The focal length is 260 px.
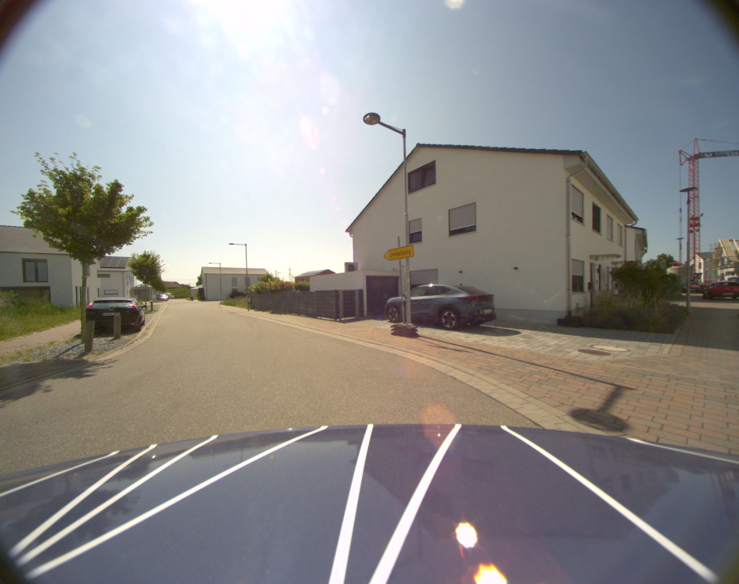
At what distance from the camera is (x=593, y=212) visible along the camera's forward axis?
11877 mm

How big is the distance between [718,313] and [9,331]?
3138 cm

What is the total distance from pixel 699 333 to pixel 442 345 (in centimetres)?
840

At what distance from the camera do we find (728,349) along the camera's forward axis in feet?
20.6

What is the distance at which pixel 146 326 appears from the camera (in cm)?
1392

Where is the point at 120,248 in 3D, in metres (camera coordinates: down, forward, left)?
(-1.47, 8.26, 7.97)

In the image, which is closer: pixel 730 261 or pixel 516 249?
pixel 516 249

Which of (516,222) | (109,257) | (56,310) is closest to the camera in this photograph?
(109,257)

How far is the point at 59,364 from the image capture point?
666cm

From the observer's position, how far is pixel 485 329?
9592 mm

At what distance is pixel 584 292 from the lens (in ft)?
36.3

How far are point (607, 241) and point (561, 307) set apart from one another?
8.29 meters

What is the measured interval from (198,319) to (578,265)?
67.8 ft

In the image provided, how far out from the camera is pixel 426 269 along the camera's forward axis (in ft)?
45.7

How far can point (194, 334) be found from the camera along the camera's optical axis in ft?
36.3

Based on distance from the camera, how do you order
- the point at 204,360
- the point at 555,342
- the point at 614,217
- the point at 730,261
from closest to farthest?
1. the point at 204,360
2. the point at 555,342
3. the point at 614,217
4. the point at 730,261

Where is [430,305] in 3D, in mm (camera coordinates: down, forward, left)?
(391, 9291, -2131)

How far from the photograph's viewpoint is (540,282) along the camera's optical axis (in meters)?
9.79

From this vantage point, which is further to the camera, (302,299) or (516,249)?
(302,299)

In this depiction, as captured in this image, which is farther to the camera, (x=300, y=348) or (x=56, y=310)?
(x=56, y=310)

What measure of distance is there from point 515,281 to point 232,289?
6345 cm

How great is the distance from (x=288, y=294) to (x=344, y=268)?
13.7 feet

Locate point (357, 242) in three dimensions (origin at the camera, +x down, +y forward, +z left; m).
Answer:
(-3.74, 18.63, 0.99)
